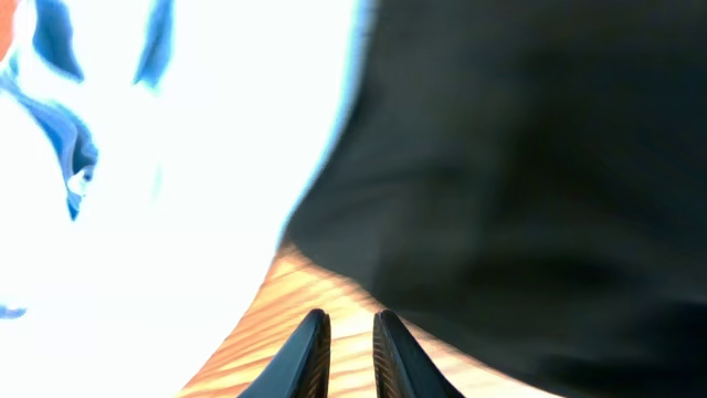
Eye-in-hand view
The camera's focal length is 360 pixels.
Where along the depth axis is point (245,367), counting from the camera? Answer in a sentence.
Along the camera's viewing axis, point (245,367) is 7.1 inches out.
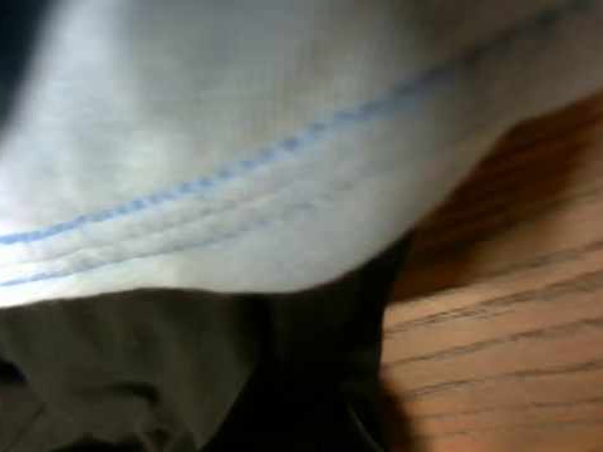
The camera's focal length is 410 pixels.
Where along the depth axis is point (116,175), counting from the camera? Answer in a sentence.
Along the camera's viewing axis, point (116,175) is 4.2 inches out.
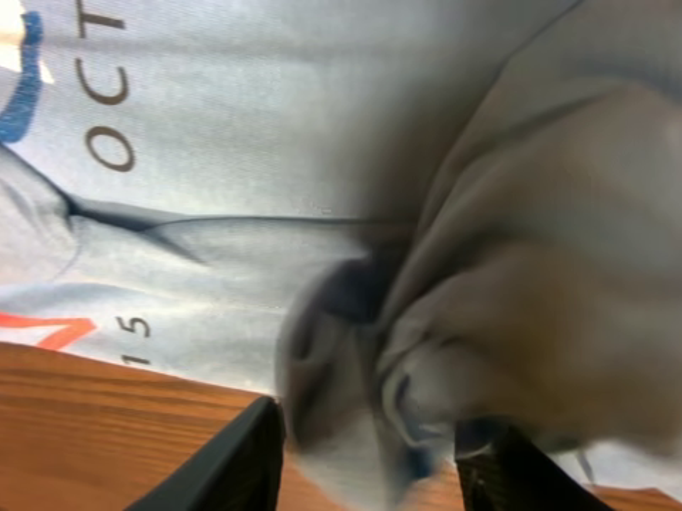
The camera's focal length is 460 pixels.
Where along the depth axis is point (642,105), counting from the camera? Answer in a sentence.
Along the camera's viewing axis, point (642,105) is 3.8 inches out.
